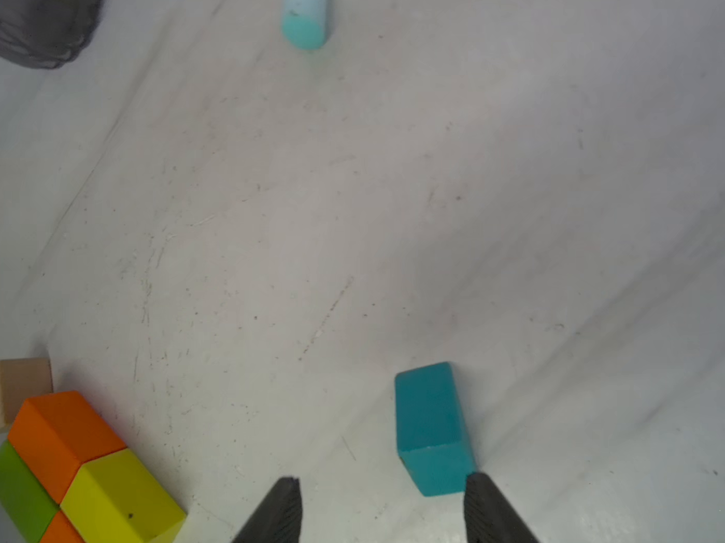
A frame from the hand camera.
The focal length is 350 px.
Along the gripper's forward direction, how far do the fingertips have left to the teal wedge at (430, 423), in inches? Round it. 2 inches
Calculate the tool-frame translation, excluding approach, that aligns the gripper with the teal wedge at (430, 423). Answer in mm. right by 22 millimetres, then down by 31 millimetres
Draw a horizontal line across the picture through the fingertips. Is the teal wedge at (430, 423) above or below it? above
